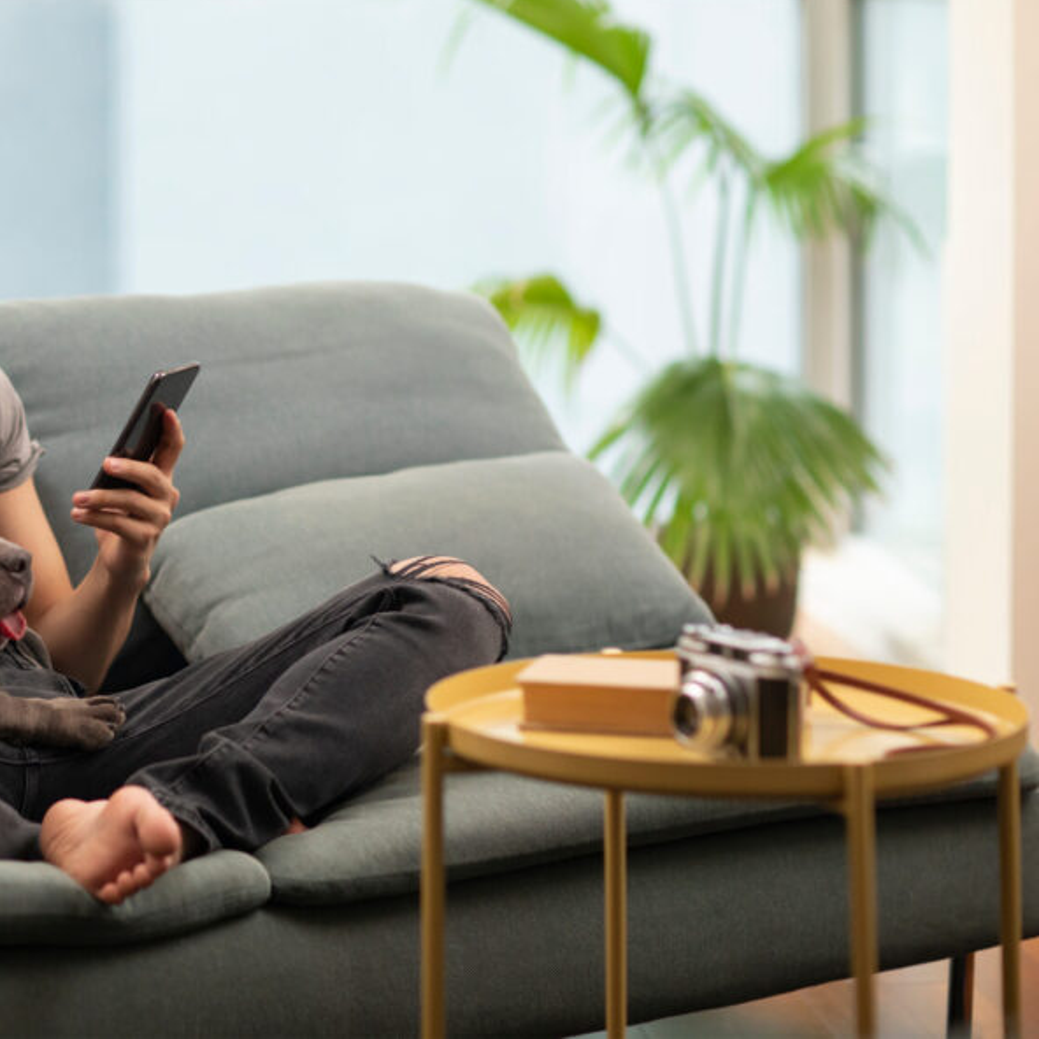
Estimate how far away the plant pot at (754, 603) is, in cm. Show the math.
Edges: (699, 596), (798, 596)
Real size: about 12.3 cm
Size in the image = 798 - 699 = 99 px
Focal length: about 4390 px
Distance from the camera = focal length * real size / size in the image = 4390 * 12.3 / 99 = 545.4 cm
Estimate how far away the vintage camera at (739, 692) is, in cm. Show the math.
Edges: (739, 629), (739, 758)
Real size: about 9.4 cm
Size in the image = 758 - 629 = 129 px
Distance from the camera = focal length * real size / size in the image = 4390 * 9.4 / 129 = 319.9 cm
